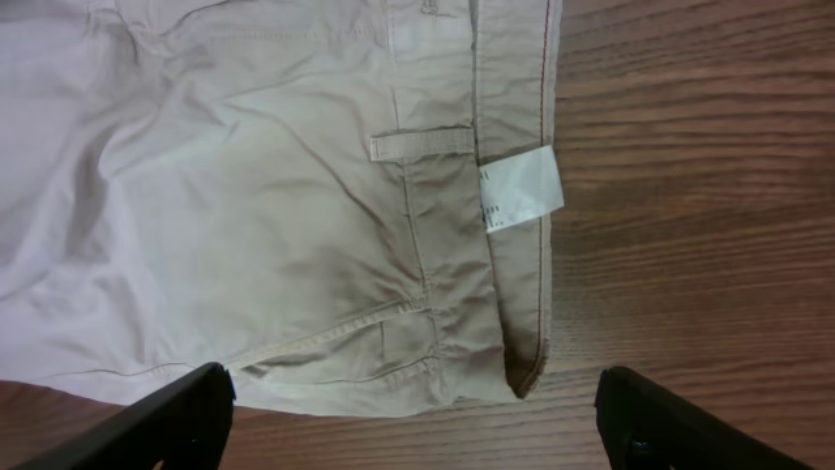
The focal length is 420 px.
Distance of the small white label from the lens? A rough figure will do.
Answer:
9 inches
